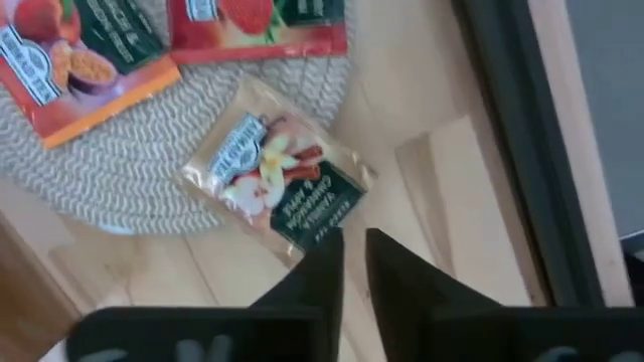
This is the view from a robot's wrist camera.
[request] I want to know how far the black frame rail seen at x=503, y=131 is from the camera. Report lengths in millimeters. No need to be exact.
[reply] Along the camera's viewing axis, the black frame rail seen at x=503, y=131 is 162 mm out.
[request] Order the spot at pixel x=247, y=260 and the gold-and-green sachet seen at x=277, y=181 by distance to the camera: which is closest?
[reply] In the comparison between the spot at pixel x=247, y=260 and the gold-and-green sachet seen at x=277, y=181, the closer to the camera is the gold-and-green sachet seen at x=277, y=181.
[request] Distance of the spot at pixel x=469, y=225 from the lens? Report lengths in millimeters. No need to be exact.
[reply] In this image, the depth of the spot at pixel x=469, y=225 is roughly 177 mm.
